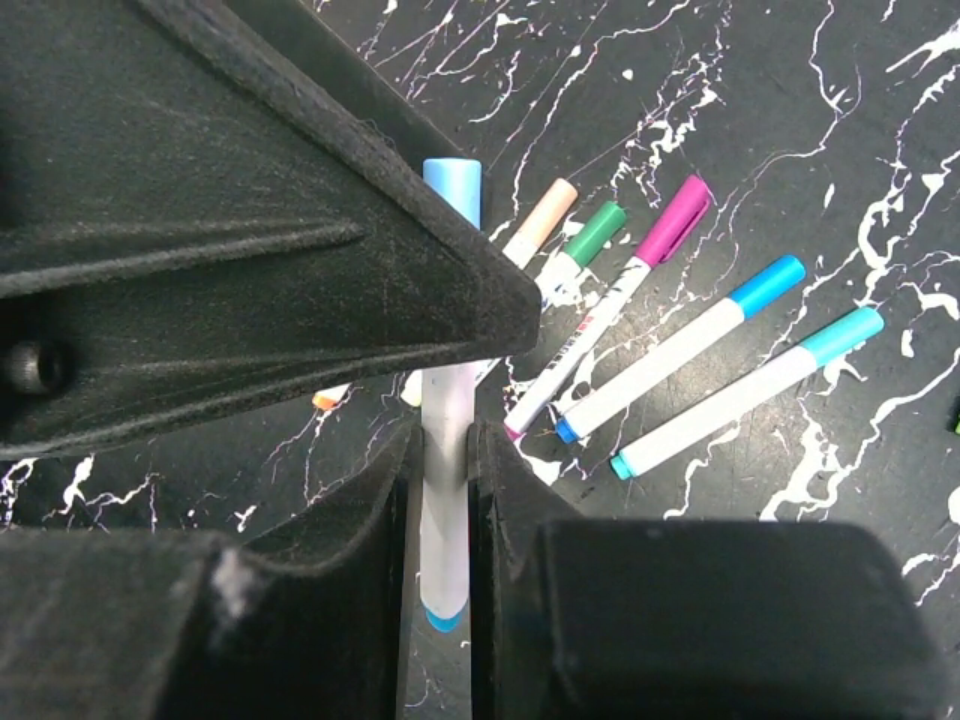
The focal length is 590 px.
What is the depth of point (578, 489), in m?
0.27
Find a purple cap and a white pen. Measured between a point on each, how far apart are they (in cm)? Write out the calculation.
Purple cap: pixel (687, 206), depth ≈ 24.9 cm
White pen: pixel (785, 273), depth ≈ 24.1 cm
Difference in the image plane ≈ 4.8 cm
Depth difference = 24.9 - 24.1 = 0.8 cm
Straight-line distance = sqrt(difference in the image plane^2 + depth difference^2) = sqrt(4.8^2 + 0.8^2) = 4.9 cm
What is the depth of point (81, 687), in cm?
2.9
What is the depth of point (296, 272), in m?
0.09
